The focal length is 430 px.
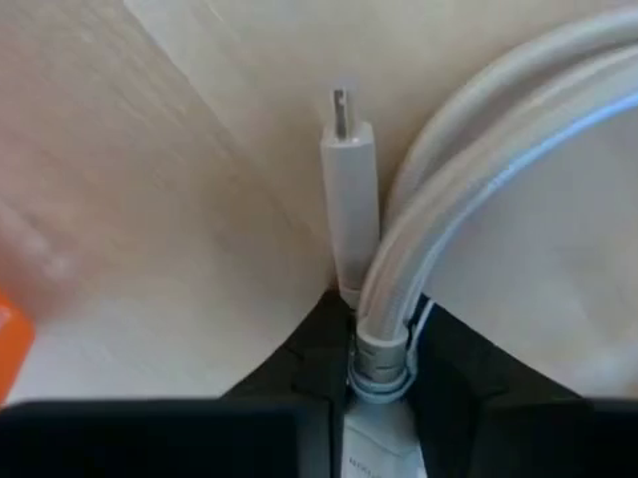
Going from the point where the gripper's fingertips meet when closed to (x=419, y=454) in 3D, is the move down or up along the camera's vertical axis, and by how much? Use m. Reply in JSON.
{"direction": "down", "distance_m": 0.029}

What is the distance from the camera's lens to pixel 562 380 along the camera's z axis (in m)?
0.123

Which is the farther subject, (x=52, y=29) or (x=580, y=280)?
(x=580, y=280)

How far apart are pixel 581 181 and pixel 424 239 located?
47mm

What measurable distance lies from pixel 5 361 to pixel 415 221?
3.60 inches

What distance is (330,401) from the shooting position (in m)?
0.061

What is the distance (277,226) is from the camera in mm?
99

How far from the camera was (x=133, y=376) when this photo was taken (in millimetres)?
110

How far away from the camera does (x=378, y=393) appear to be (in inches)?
3.37

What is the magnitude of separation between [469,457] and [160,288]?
7.4 centimetres

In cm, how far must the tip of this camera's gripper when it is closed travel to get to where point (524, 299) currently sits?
3.9

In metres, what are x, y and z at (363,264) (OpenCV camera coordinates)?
(0.010, 0.006, 0.095)

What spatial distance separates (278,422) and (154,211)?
72 mm

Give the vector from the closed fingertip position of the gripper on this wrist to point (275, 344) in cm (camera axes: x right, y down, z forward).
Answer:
(-2.6, 0.9, 0.2)

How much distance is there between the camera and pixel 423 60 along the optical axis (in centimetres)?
8.9

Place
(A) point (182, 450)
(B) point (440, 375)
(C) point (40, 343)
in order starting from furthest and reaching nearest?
1. (C) point (40, 343)
2. (B) point (440, 375)
3. (A) point (182, 450)

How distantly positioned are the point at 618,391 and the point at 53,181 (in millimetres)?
160

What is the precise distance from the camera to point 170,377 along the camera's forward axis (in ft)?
0.363

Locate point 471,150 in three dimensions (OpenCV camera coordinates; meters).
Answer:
(0.030, -0.017, 0.083)

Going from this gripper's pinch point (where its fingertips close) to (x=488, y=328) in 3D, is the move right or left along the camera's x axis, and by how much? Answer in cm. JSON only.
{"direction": "right", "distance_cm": 3.0}

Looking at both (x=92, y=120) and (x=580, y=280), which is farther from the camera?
(x=580, y=280)

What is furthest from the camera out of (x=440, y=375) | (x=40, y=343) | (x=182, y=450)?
(x=40, y=343)

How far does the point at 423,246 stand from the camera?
0.084 meters

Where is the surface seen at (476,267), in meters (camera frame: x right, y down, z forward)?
(0.040, 0.007, 0.108)

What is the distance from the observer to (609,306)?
0.115 meters

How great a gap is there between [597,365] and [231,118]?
12.1 cm

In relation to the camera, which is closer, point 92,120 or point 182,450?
point 182,450
